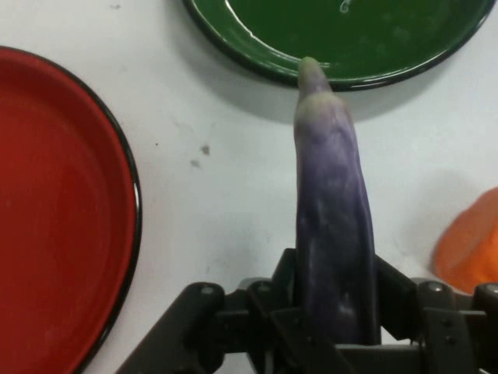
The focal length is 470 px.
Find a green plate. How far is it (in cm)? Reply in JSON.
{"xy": [265, 54], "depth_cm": 32.0}
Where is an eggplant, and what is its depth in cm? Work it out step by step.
Pixel: (332, 226)
Opposite edges: (297, 204), (367, 199)
Size in the image = sqrt((367 - 297)^2 + (204 - 199)^2) = 70 px
True size ≈ 2.4 cm
Depth = focal length * true size / size in the image = 470 * 2.4 / 70 = 16.1 cm
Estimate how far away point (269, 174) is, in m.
0.31
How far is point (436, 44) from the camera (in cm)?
31.2
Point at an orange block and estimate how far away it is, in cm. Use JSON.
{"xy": [471, 249], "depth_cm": 26.2}
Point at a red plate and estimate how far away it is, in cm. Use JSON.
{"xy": [63, 203], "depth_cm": 30.8}
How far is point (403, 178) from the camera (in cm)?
30.9
